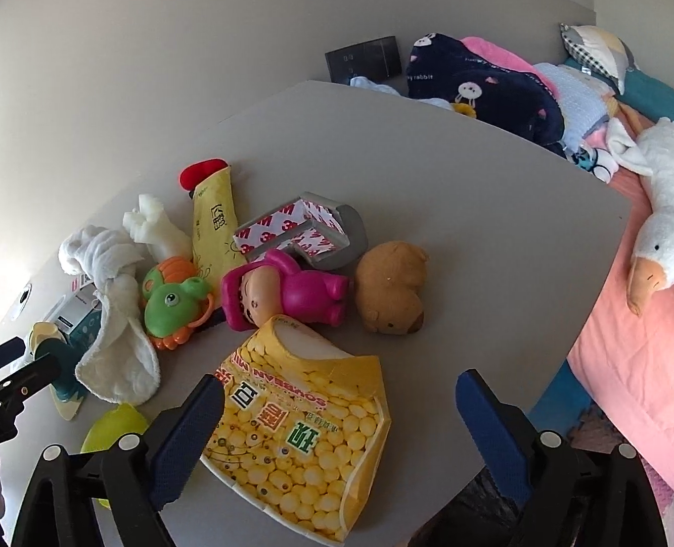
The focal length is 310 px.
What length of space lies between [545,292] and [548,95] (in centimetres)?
41.9

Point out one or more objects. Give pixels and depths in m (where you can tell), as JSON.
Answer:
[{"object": "black bin bag", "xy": [465, 524]}, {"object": "bench", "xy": [465, 195], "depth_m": 0.203}, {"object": "yellow soybean-milk bag", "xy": [301, 438], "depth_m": 0.116}]

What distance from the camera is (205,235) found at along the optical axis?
0.678 ft

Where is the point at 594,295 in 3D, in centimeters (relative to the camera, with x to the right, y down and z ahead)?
(15.3, 1.0, 13.6)

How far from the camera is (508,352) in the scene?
13.3 cm

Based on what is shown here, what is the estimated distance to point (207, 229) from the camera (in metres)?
0.209

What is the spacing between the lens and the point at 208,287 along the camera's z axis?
0.569ft

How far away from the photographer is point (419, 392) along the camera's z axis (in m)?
0.132

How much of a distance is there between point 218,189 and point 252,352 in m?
0.159

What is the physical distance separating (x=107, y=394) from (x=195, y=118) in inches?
15.07

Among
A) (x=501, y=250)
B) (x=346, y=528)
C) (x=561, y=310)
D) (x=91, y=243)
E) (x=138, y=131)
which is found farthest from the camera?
(x=138, y=131)

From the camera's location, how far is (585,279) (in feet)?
0.473

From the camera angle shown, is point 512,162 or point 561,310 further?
point 512,162

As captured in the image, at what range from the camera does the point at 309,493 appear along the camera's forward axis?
10.0cm

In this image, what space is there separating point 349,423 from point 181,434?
0.066 metres

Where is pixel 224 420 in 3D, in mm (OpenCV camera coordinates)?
(-52, 67, 124)

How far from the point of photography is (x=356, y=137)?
280mm

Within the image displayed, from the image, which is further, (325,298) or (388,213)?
(388,213)
